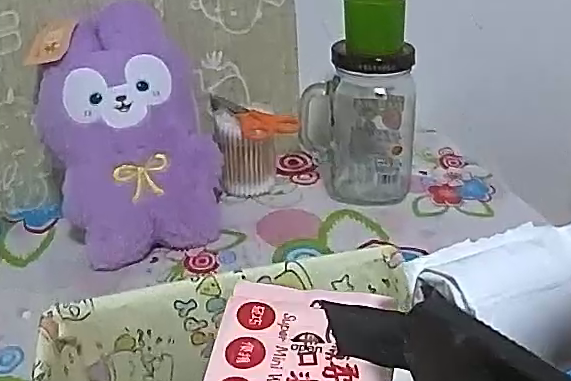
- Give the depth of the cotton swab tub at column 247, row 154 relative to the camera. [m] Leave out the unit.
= 0.556
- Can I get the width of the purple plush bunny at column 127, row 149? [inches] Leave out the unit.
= 5.2
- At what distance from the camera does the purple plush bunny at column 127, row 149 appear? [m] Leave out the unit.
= 0.469
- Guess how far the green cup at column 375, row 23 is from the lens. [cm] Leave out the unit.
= 46.6
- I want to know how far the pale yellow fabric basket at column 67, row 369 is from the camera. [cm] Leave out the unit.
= 30.3
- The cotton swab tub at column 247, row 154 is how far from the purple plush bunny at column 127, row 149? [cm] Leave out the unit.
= 12.7
